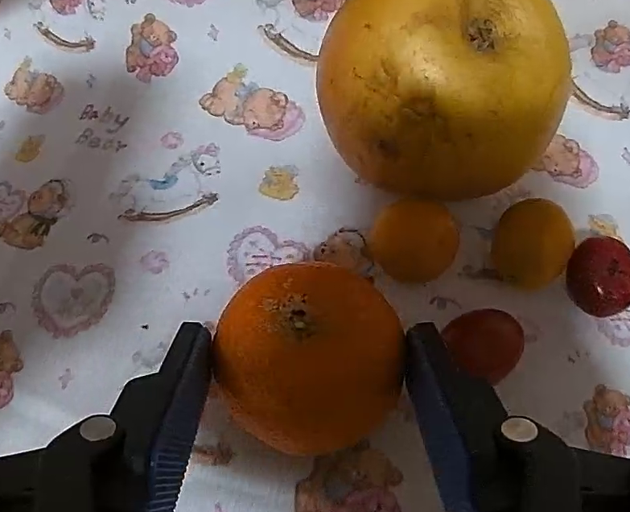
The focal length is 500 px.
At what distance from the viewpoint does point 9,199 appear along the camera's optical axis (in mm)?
198

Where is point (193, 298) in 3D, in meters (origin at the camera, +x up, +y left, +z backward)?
(-0.015, 0.042, -0.168)

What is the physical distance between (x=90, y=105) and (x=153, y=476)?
21.0cm

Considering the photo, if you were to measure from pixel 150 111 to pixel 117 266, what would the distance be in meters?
0.08

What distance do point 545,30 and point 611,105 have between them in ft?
0.28

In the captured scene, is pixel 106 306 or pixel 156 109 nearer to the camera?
pixel 106 306

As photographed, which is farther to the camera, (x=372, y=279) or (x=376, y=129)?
(x=372, y=279)

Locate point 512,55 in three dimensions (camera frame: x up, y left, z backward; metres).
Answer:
(0.058, -0.059, -0.129)

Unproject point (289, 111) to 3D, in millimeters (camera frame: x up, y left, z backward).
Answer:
(63, 11, -210)

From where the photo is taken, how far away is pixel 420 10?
124mm

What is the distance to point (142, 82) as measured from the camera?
22.1 centimetres

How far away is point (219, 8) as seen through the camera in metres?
0.20

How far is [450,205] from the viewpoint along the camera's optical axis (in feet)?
0.60

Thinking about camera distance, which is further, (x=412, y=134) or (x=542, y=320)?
(x=542, y=320)

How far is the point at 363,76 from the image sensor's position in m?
0.14

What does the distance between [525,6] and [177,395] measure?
143 millimetres

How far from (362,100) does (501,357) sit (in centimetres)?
8.6

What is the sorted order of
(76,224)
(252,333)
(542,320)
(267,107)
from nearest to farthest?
1. (252,333)
2. (542,320)
3. (76,224)
4. (267,107)

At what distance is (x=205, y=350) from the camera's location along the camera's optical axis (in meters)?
0.11

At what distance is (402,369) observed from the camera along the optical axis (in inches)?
4.44

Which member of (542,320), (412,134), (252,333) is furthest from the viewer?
(542,320)

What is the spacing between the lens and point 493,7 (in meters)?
0.13
